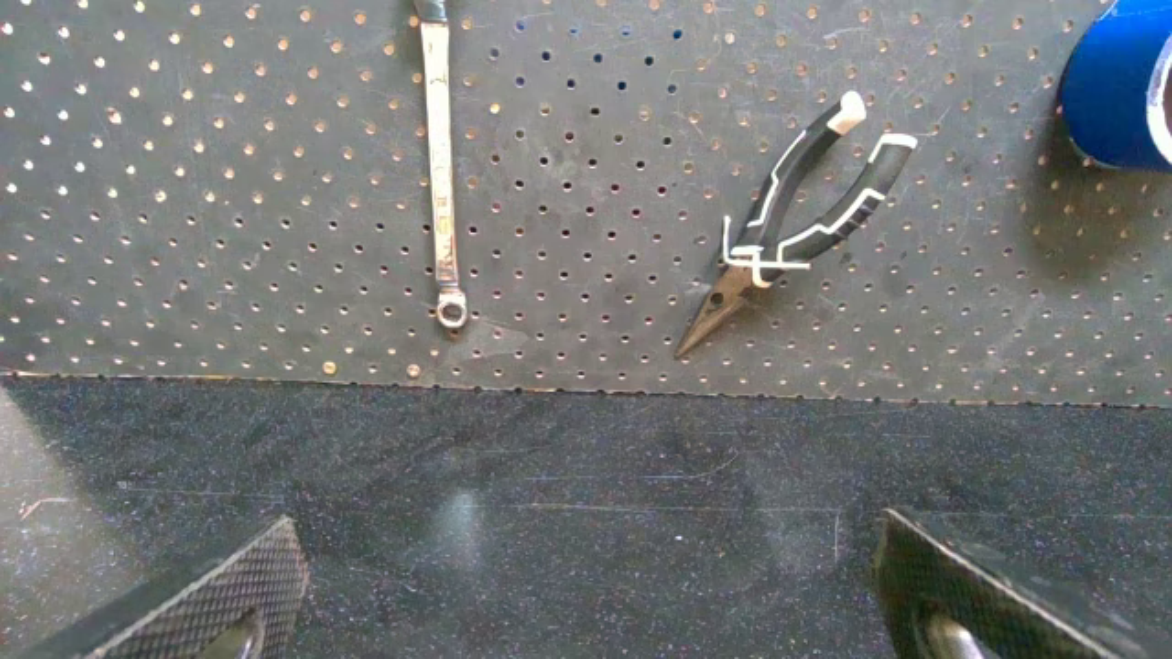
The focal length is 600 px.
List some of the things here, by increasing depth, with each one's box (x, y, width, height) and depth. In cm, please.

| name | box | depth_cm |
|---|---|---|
| blue tape roll | [1060, 0, 112, 172] | 28.0 |
| black needle-nose pliers | [676, 92, 241, 265] | 31.4 |
| black perforated metal board | [0, 0, 1172, 405] | 32.2 |
| silver metal wrench | [414, 0, 55, 330] | 34.8 |

